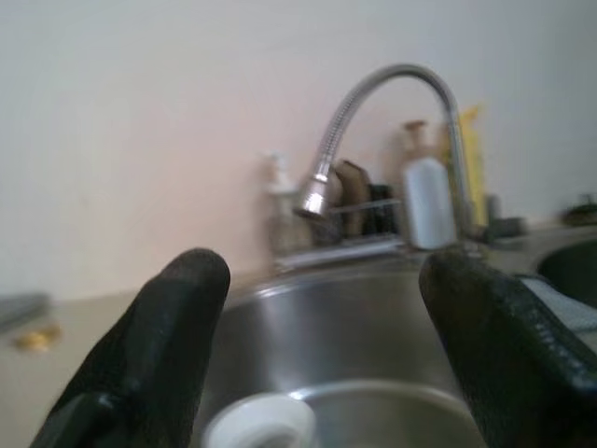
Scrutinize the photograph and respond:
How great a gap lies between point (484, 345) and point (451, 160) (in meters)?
0.46

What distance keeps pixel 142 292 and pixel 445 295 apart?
6.7 cm

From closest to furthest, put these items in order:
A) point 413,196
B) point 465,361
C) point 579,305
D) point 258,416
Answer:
1. point 465,361
2. point 579,305
3. point 258,416
4. point 413,196

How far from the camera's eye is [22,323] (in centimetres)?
59.5

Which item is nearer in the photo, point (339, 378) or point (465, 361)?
point (465, 361)

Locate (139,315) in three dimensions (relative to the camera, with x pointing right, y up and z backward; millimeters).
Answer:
(-28, -16, -66)

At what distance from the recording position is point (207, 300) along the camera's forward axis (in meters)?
0.09

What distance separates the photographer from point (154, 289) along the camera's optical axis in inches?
2.89

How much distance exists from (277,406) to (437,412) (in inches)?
7.69

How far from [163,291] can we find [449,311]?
0.205 ft

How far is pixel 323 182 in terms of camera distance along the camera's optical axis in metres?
0.38

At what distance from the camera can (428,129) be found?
58.4 centimetres

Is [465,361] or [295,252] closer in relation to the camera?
[465,361]

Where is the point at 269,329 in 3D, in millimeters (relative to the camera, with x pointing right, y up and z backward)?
(-42, -140, -507)

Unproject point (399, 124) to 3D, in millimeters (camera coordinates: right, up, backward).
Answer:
(155, 157, -591)

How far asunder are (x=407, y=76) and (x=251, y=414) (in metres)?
0.44

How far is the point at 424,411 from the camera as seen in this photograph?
0.47 metres

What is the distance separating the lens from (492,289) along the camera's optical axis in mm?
72

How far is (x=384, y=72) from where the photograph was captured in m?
0.43

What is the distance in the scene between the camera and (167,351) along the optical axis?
0.06 meters

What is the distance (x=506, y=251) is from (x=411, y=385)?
0.22m

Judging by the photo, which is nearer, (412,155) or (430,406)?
(430,406)

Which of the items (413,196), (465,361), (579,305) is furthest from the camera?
(413,196)
